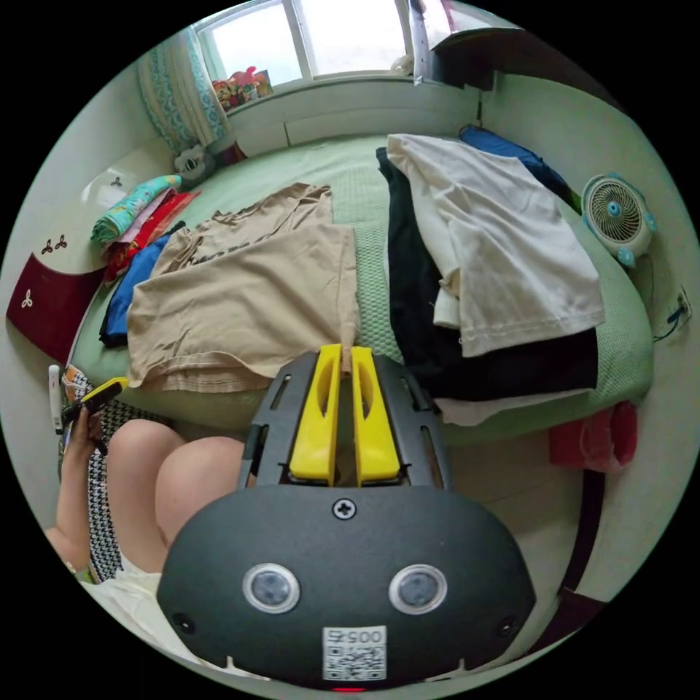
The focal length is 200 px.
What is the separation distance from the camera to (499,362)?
0.464ft

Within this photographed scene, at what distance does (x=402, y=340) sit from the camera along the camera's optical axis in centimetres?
17.5

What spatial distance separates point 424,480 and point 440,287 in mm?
148

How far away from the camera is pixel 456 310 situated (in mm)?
138

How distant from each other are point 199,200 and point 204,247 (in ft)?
2.238

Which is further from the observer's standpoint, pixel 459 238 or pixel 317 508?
pixel 459 238

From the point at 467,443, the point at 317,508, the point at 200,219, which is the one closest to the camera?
the point at 317,508

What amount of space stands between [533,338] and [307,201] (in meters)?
0.474

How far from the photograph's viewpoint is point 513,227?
14.6 centimetres

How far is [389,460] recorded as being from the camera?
6.3cm

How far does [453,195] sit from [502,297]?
0.336 feet

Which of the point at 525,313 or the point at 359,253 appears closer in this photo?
the point at 525,313

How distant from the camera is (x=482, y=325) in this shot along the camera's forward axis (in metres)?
0.133

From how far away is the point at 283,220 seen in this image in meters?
0.354

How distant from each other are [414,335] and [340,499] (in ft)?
0.472

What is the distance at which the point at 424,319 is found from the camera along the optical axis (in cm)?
15.9

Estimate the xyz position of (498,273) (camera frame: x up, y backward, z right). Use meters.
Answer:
(0.064, -0.132, 0.118)

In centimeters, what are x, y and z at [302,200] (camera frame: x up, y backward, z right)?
(33.8, -37.2, -11.0)

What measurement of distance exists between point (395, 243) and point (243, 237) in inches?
13.94

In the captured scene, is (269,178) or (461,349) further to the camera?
(269,178)

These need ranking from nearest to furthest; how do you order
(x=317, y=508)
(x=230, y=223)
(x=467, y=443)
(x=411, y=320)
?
(x=317, y=508)
(x=411, y=320)
(x=467, y=443)
(x=230, y=223)

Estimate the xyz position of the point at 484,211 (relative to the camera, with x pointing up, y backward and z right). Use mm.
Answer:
(138, -145, 129)

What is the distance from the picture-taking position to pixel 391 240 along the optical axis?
0.681 feet
